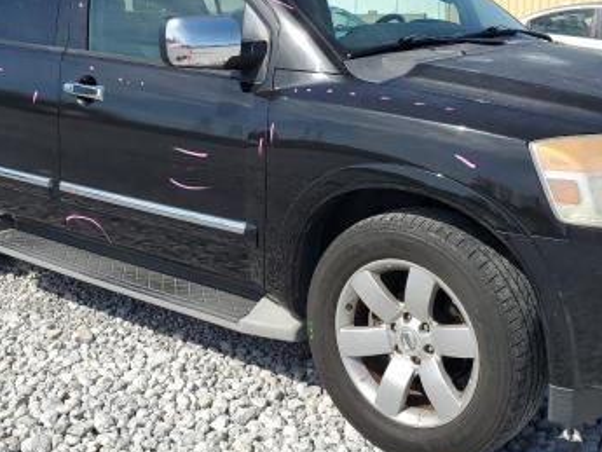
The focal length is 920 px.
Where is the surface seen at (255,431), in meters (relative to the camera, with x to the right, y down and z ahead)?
(-0.17, 0.76, 3.41)

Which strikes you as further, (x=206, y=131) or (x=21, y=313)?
(x=21, y=313)

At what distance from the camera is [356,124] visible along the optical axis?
304cm

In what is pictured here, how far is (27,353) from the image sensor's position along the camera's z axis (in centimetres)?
411

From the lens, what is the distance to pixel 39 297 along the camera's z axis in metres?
4.77

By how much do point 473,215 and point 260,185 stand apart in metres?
0.85

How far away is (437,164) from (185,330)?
6.19ft

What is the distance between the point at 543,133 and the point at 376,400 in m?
1.08

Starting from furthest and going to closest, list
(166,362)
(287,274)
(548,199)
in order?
(166,362) → (287,274) → (548,199)

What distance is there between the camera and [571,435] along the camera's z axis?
316 centimetres

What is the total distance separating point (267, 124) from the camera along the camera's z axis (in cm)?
328

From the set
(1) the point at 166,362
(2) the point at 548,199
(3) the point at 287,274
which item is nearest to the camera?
(2) the point at 548,199

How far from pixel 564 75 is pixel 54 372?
2380 millimetres

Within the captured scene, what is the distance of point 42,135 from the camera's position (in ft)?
13.3

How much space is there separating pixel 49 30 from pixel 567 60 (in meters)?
2.23

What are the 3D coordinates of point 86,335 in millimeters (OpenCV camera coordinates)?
(-993, 507, 4270)

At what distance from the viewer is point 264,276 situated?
3445 millimetres

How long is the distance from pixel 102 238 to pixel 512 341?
6.45ft

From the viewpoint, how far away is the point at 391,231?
2976 mm

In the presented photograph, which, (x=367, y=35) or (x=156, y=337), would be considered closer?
(x=367, y=35)

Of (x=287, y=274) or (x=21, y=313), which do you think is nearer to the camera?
(x=287, y=274)

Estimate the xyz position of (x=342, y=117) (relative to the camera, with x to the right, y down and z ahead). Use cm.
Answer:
(14, -36, 308)

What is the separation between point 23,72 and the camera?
4098 millimetres
